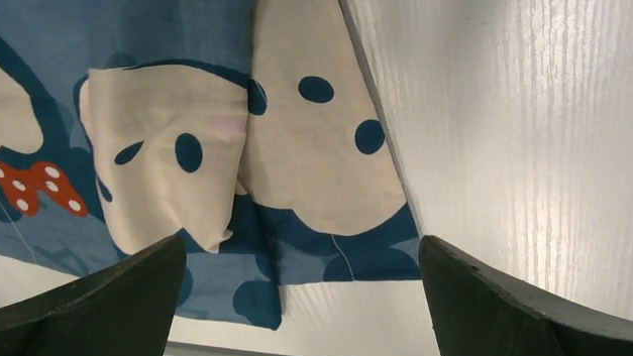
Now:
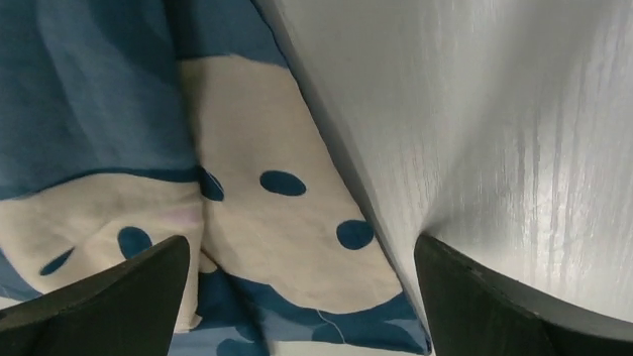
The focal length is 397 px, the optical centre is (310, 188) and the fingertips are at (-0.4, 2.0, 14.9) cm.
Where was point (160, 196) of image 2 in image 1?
[220, 95]
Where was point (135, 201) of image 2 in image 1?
[201, 96]
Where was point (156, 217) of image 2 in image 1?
[211, 123]
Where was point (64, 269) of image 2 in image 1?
[129, 166]
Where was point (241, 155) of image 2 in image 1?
[286, 63]
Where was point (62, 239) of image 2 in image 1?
[139, 125]
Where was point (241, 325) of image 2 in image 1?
[262, 255]
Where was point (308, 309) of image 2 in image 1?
[323, 234]
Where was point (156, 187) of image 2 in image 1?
[219, 85]
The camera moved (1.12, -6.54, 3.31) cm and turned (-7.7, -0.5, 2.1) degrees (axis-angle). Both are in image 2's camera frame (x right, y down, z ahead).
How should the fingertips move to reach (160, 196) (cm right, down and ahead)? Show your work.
Same point in image 1: (220, 95)
Lens distortion: small
Corrected for the turn = (220, 95) rotated by (7.7, 0.5, -2.1) degrees = (216, 40)
Parallax in y = 40 - 196 = -156 px
Pixels from centre = 40 - 188 = -148 px
Depth = (focal length * move down - pixels from centre * move ahead) / parallax = (397 * (-6.54) - (-148) * 3.31) / (-156) = (-2596.38 - (-489.88)) / (-156) = -2106.5 / (-156) = 13.5 cm
Right of the camera = (x - centre x) * depth / focal length = (160 - 310) * 13.5 / 397 = -5.1 cm
Down from the camera = (y - centre y) * depth / focal length = (196 - 188) * 13.5 / 397 = 0.3 cm
From the fingertips = (right, down, depth) - fingertips = (-5.1, 0.3, 13.5) - (-0.4, 2.0, 14.9) = (-4.7, -1.7, -1.4) cm
Would the fingertips close on that exact spot? no
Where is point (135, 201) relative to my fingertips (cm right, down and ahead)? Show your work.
Same point in image 1: (201, 96)
Lens distortion: small
Corrected for the turn = (201, 96) rotated by (7.7, 0.5, -2.1) degrees = (196, 42)
Parallax in y = 42 - 201 = -159 px
Pixels from centre = 42 - 188 = -146 px
Depth = (focal length * move down - pixels from centre * move ahead) / parallax = (397 * (-6.54) - (-146) * 3.31) / (-159) = (-2596.38 - (-483.26)) / (-159) = -2113.12 / (-159) = 13.3 cm
Right of the camera = (x - centre x) * depth / focal length = (135 - 310) * 13.3 / 397 = -5.9 cm
Down from the camera = (y - centre y) * depth / focal length = (201 - 188) * 13.3 / 397 = 0.4 cm
From the fingertips = (right, down, depth) - fingertips = (-5.9, 0.4, 13.3) - (-0.4, 2.0, 14.9) = (-5.5, -1.6, -1.6) cm
Would the fingertips close on that exact spot? no
